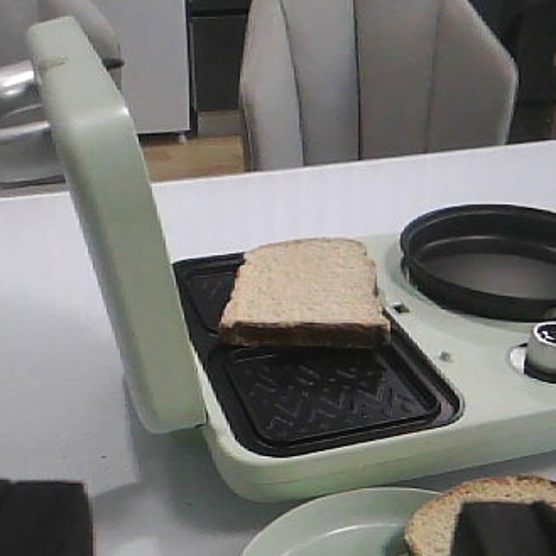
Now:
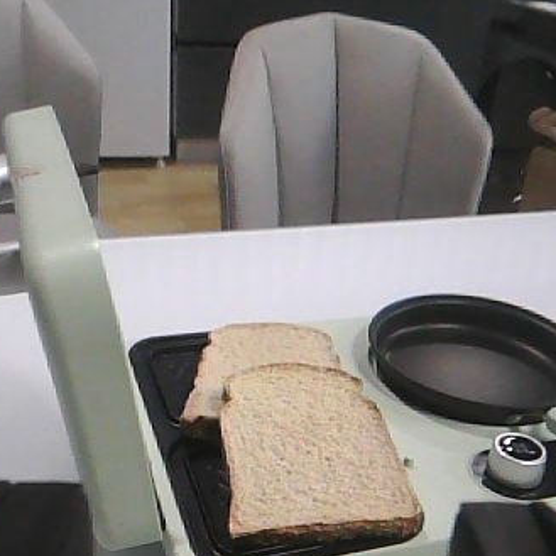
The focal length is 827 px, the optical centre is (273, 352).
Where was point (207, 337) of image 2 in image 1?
[241, 257]
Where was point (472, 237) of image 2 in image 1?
[503, 163]
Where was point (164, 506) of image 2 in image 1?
[206, 400]
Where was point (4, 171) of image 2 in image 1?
[30, 75]
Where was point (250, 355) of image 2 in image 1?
[285, 268]
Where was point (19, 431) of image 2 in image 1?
[59, 356]
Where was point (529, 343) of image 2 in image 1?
out of view
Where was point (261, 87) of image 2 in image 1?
[279, 35]
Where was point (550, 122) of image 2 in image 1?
out of view
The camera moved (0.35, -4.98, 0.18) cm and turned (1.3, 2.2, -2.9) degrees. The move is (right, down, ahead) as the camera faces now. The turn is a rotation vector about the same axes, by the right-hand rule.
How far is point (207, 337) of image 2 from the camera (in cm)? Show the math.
In image 1: (241, 257)
Lens distortion: small
Corrected for the turn = (241, 257) rotated by (-1.3, -2.2, 2.9) degrees = (214, 273)
Shift in y = 273 − 337 = -64 px
Pixels from centre = 273 − 352 = -79 px
Depth = (focal length × move down − pixels from centre × move ahead) / shift = (827 × (-4.98) − (-79) × 0.18) / (-64) = (-4118.46 − (-14.22)) / (-64) = -4104.24 / (-64) = 64.1 cm
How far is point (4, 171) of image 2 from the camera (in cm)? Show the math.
In image 1: (30, 75)
Lens distortion: small
Corrected for the turn = (30, 75) rotated by (-1.3, -2.2, 2.9) degrees = (11, 80)
Shift in y = 80 − 171 = -91 px
Pixels from centre = 80 − 352 = -272 px
Depth = (focal length × move down − pixels from centre × move ahead) / shift = (827 × (-4.98) − (-272) × 0.18) / (-91) = (-4118.46 − (-48.96)) / (-91) = -4069.5 / (-91) = 44.7 cm
